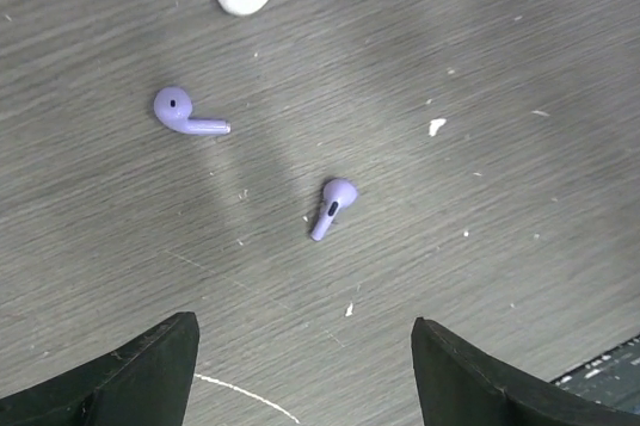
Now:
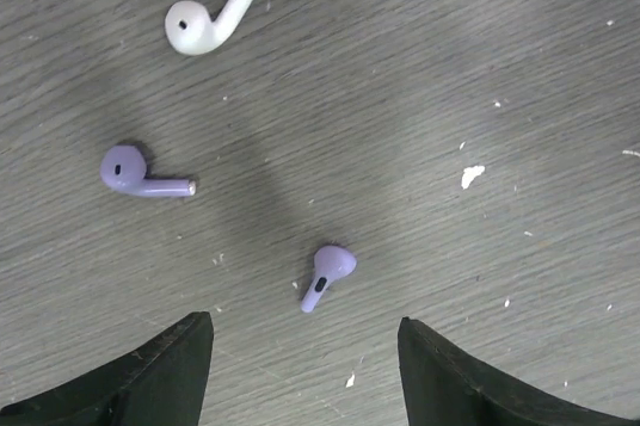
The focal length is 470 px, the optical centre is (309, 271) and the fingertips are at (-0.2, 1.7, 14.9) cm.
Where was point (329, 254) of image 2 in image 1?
[336, 187]
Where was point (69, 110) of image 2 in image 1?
[126, 57]
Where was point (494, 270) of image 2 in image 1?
[456, 204]
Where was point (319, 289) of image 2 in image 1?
[331, 213]
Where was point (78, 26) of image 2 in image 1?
out of view
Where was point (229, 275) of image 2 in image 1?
[252, 209]
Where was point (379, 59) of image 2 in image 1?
[370, 31]
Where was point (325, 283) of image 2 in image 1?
[336, 207]
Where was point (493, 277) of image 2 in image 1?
[455, 211]
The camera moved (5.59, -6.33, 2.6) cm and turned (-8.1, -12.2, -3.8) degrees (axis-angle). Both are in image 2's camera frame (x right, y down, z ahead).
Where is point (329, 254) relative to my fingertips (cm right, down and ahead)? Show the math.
In image 1: (336, 187)
Lens distortion: small
Without the rotation = (336, 187) rotated by (8.1, 12.2, 3.8) degrees = (451, 117)
Shift in y = 117 - 254 = -137 px
Pixels from centre = 117 - 271 = -154 px
Depth = (focal length · move down - pixels from centre · move ahead) / shift = (470 · (-6.33) - (-154) · 2.6) / (-137) = (-2975.1 - (-400.4)) / (-137) = -2574.7 / (-137) = 18.8 cm
Right of the camera = (x - centre x) · depth / focal length = (329 - 309) · 18.8 / 470 = 0.8 cm
Down from the camera = (y - centre y) · depth / focal length = (254 - 271) · 18.8 / 470 = -0.7 cm
From the fingertips = (right, down, depth) - fingertips = (0.8, -0.7, 18.8) - (-0.2, 1.7, 14.9) = (1.0, -2.4, 3.9) cm
Would closing now pinch that exact spot? no
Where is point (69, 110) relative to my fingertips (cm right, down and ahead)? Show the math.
In image 1: (126, 57)
Lens distortion: small
Without the rotation = (126, 57) rotated by (8.1, 12.2, 3.8) degrees = (241, -23)
Shift in x = 241 - 69 = 172 px
Pixels from centre = 241 - 309 = -68 px
Depth = (focal length · move right - pixels from centre · move ahead) / shift = (470 · 5.59 - (-68) · 2.6) / 172 = (2627.3 - (-176.8)) / 172 = 2804.1 / 172 = 16.3 cm
Right of the camera = (x - centre x) · depth / focal length = (69 - 309) · 16.3 / 470 = -8.3 cm
Down from the camera = (y - centre y) · depth / focal length = (110 - 271) · 16.3 / 470 = -5.6 cm
From the fingertips = (right, down, depth) - fingertips = (-8.3, -5.6, 16.3) - (-0.2, 1.7, 14.9) = (-8.1, -7.3, 1.4) cm
Would closing now pinch that exact spot? no
